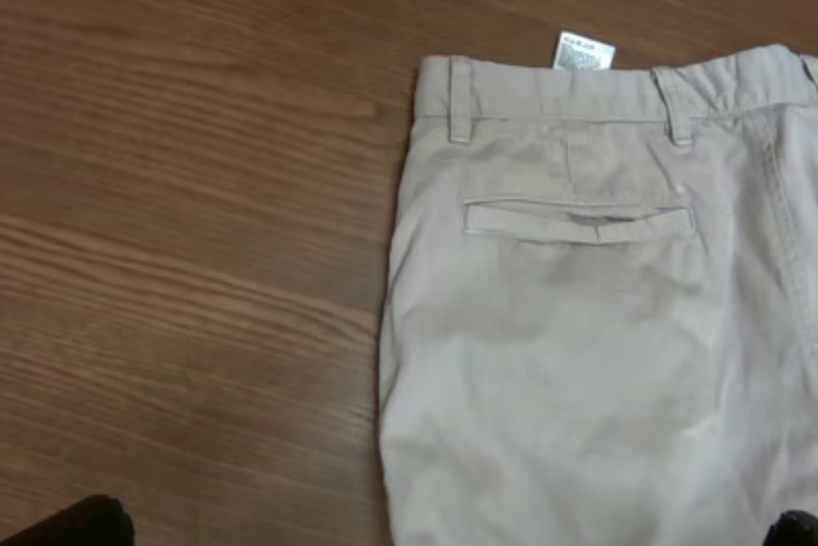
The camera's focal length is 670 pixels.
**The shorts seen at [747, 298] closer than 30 cm to the fingertips? True or false?**
false

**gripper cam: up or down to line up with the small white tag seen at [583, 54]? Tell me briefly.**
Up, toward the small white tag seen at [583, 54].

**how far ahead of the gripper tips is the small white tag seen at [583, 54] along its axis
Tell me briefly.**
38.6 cm or so.

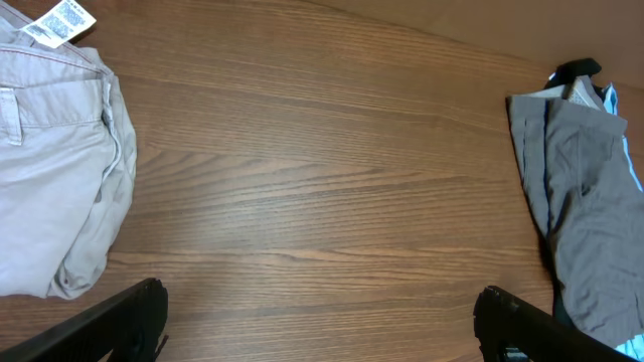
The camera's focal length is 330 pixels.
**The small white tag seen at [67, 20] closer than 30 cm to the fingertips? True or false?**
false

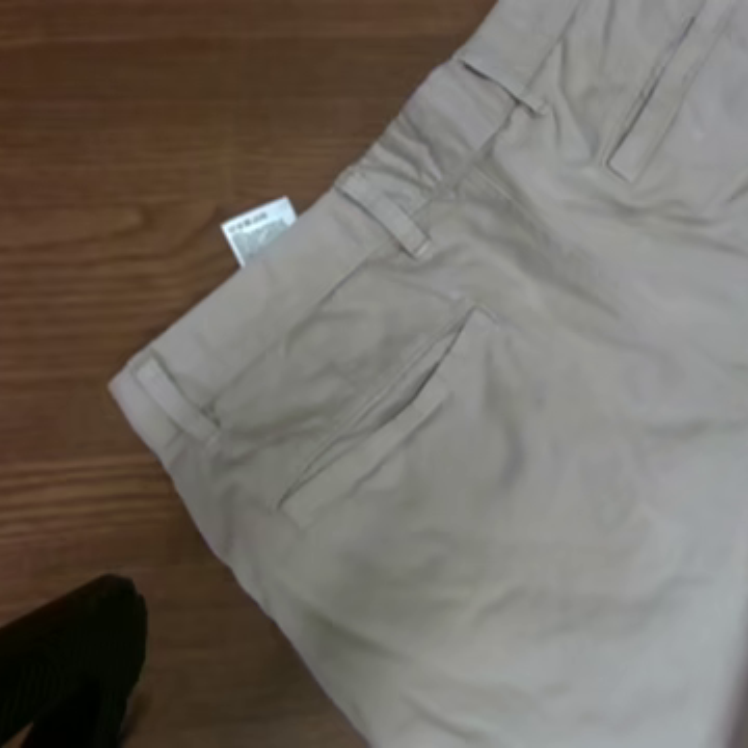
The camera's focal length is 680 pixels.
**The shorts seen at [695, 300] closer than 18 cm to the fingertips? True or false?**
false

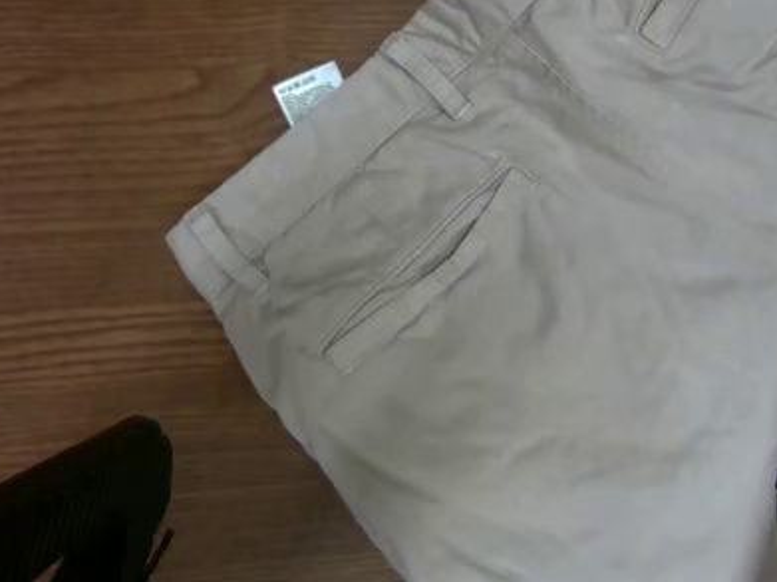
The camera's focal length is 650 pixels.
**The small white tag seen at [303, 92] closer than 47 cm to the fingertips? True or false?**
true

